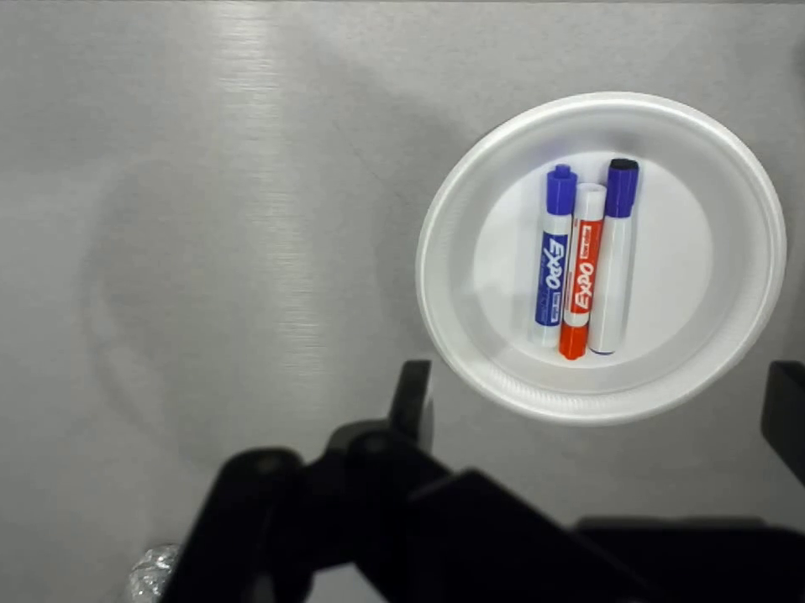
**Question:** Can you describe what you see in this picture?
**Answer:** Three markers lie side by side in a round white dish on a grey metallic surface, with blurry black gripper parts along the bottom and right edges.

**Question:** Does the white plate at column 675, row 268 fit in 0.4 m of space side to side? Yes or no?
**Answer:** yes

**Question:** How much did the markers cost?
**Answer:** I can't tell what they cost from a photo.

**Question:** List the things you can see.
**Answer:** A white dish, three markers, a grey surface, black gripper parts and a shiny, clear, crinkled item at the bottom left.

